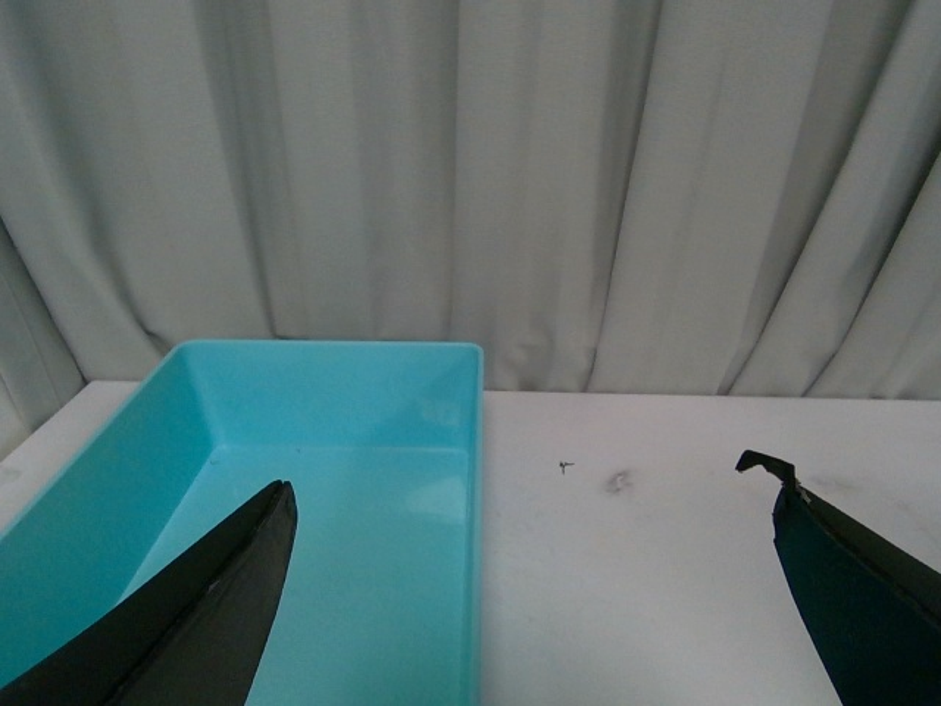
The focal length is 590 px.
Looking at this photo, what's the depth of the blue bin at (371,425)? A rough figure will do. Reply in plain English.
Answer:
From the lens, the blue bin at (371,425) is about 503 mm away.
How far is the blue bin at (371,425) laterally from where the fingertips are? A rough figure will do. Reply in plain English.
Answer:
Compared with the fingertips, the blue bin at (371,425) sits off to the side by 93 mm to the left.
